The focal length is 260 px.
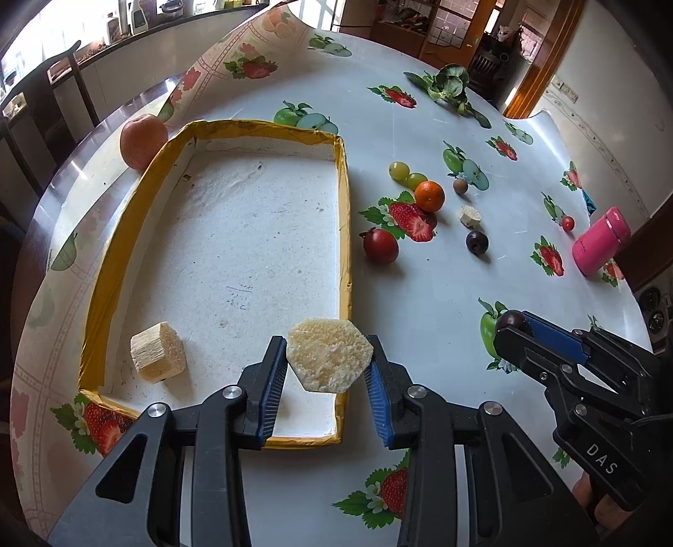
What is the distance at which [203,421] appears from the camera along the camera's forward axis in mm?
63

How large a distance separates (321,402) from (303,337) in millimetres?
96

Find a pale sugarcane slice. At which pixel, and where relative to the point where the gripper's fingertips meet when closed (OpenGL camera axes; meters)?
[329,360], offset (0.003, 0.002, 0.033)

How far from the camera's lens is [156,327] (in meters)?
0.15

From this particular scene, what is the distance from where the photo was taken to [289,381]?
0.575 feet

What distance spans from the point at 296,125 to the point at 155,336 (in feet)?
1.02

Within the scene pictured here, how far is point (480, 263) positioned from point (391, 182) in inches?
5.68

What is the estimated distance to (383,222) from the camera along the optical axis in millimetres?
265

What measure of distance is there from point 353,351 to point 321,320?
1.8 cm

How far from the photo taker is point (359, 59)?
381mm

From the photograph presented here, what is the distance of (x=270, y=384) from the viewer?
0.281 ft

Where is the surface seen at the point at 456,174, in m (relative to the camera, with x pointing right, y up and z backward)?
(0.197, 0.151, -0.328)

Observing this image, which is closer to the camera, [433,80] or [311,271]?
[311,271]

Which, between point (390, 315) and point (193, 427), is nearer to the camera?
point (193, 427)

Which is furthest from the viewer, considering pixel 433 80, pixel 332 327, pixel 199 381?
pixel 433 80

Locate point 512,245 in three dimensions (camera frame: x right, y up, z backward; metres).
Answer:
(0.258, 0.043, -0.284)

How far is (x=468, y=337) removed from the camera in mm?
211

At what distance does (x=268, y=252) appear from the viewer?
224 mm
